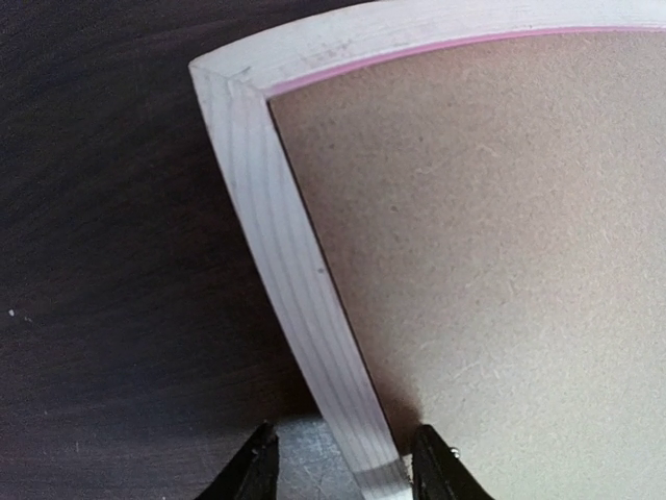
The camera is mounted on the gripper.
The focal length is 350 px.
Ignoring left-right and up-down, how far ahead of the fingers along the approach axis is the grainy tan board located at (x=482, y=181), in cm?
2.2 cm in the pointing direction.
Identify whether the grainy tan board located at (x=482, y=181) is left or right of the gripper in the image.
Looks like right.
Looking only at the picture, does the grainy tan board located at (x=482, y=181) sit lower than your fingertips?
No.
